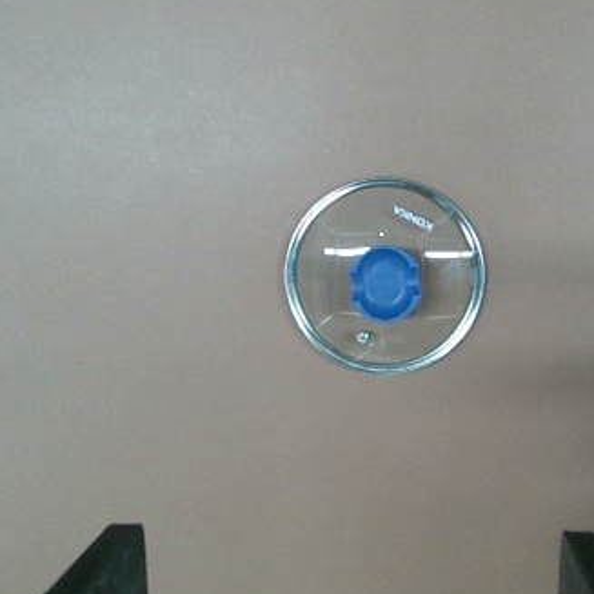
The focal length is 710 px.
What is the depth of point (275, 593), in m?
0.67
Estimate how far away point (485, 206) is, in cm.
61.4
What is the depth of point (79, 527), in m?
0.66
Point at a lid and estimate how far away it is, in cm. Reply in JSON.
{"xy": [386, 266], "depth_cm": 56.1}
